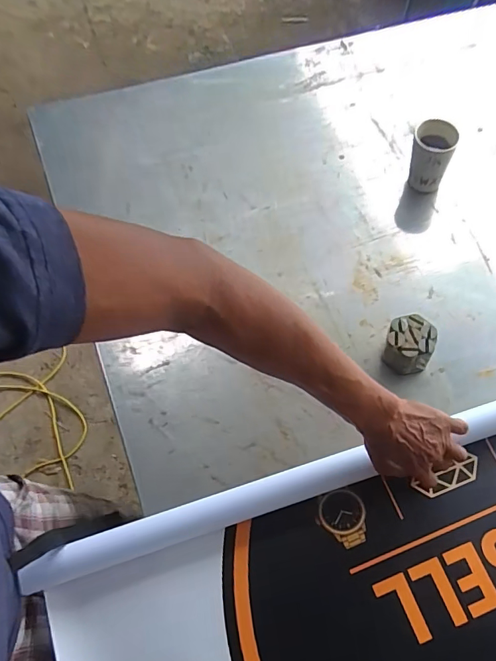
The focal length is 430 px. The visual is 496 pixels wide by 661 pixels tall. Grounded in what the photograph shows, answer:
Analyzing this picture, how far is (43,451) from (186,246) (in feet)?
4.36

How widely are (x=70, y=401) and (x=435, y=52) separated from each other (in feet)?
4.52

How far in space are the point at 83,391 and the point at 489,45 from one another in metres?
1.45

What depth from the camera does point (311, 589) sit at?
485 millimetres

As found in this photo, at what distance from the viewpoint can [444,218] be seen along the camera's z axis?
2.617ft

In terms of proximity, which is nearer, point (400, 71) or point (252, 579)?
point (252, 579)

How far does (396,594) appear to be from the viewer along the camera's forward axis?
0.46 m

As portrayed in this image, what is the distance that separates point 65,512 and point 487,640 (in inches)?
24.14

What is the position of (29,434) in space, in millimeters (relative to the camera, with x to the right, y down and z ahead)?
(-680, 360, 1485)

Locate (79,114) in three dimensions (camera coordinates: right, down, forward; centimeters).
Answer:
(-28.0, -35.6, 96.9)

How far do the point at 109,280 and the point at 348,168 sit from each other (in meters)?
0.69

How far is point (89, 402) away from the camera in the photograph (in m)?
1.58

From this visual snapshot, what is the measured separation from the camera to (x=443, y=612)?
43.9cm

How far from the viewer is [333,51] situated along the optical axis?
1054mm

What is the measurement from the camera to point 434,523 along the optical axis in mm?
503

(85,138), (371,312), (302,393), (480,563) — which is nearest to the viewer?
(480,563)

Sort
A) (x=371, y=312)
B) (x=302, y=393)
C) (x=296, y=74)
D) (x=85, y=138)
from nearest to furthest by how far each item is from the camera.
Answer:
(x=302, y=393), (x=371, y=312), (x=85, y=138), (x=296, y=74)

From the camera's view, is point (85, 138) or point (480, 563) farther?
point (85, 138)

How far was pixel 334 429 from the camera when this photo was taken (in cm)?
59.8

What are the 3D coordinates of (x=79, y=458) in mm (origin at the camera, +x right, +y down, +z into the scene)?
(-519, 424, 1420)

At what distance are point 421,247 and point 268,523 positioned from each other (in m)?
0.53

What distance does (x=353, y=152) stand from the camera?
2.928ft

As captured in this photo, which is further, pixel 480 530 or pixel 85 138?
pixel 85 138
